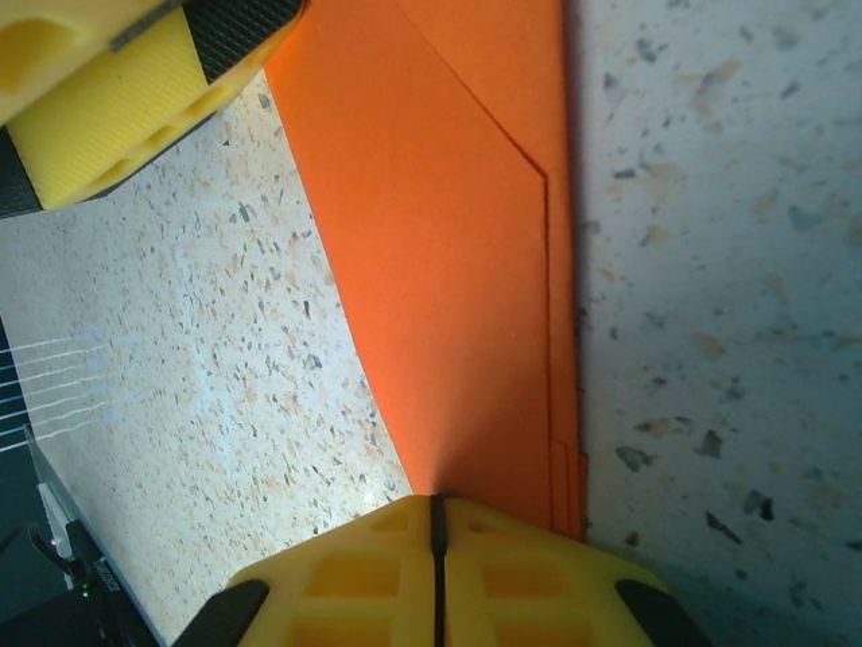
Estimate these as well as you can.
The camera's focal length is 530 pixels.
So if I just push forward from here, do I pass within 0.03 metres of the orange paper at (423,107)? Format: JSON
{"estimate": false}

